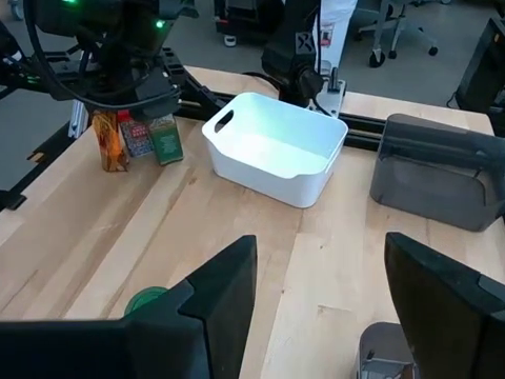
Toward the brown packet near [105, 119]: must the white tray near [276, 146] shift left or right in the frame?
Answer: left
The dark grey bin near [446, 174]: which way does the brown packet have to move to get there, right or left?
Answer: right
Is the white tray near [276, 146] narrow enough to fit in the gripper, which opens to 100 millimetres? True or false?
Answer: false
